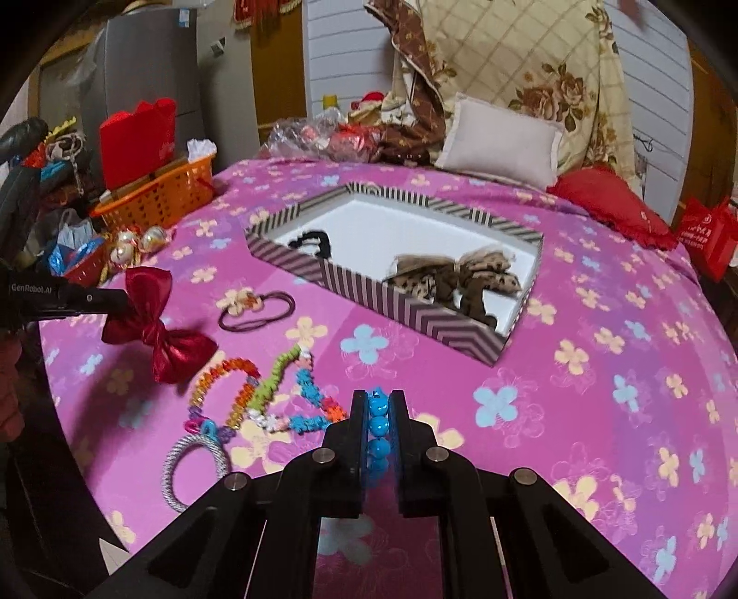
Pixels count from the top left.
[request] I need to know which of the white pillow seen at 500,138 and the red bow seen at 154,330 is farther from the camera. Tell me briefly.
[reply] The white pillow, I'd say.
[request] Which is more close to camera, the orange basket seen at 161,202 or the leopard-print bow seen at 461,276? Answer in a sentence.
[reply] The leopard-print bow is closer to the camera.
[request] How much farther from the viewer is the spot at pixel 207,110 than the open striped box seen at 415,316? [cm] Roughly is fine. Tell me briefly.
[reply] Roughly 92 cm.
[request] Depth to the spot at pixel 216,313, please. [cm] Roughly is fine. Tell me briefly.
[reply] Maybe 27 cm.
